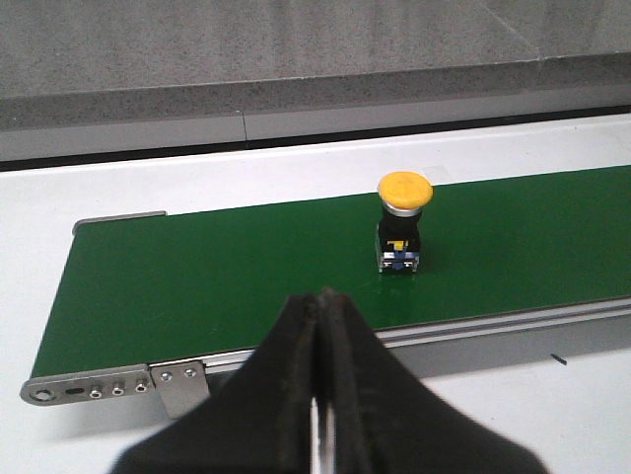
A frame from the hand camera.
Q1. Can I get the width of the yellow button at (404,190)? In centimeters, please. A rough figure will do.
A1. 4

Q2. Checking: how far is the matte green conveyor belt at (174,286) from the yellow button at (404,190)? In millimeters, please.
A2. 188

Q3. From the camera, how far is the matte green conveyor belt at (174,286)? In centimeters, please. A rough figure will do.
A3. 37

